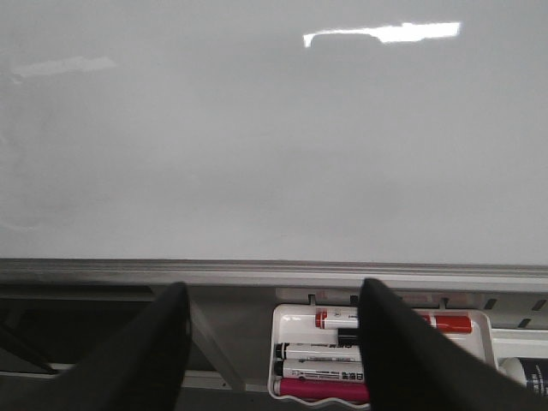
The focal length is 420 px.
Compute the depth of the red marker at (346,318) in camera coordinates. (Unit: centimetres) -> 41.5
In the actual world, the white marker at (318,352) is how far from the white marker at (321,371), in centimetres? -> 1.7
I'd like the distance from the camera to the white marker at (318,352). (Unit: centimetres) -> 40.2
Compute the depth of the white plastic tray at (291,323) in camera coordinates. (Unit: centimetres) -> 42.1
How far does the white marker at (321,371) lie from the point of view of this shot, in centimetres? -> 39.1
